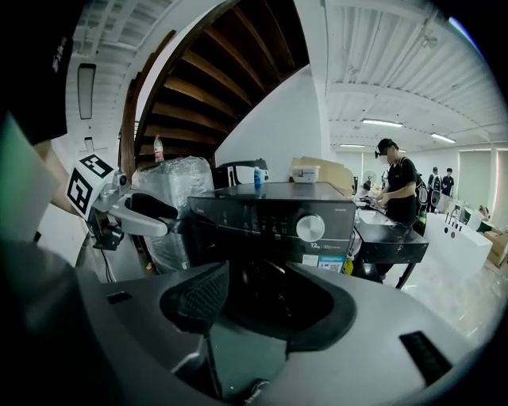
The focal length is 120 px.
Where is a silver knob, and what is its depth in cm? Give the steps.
Position in the image: (309, 228)
Edges: (296, 228), (325, 228)
Size in the image = 325 - 296 = 29 px
Real size ≈ 6.6 cm
Distance = focal length × real size / size in the image = 120 × 6.6 / 29 = 27.3 cm
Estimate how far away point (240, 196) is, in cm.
37.7
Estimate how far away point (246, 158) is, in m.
1.786
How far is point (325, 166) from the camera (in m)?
1.023
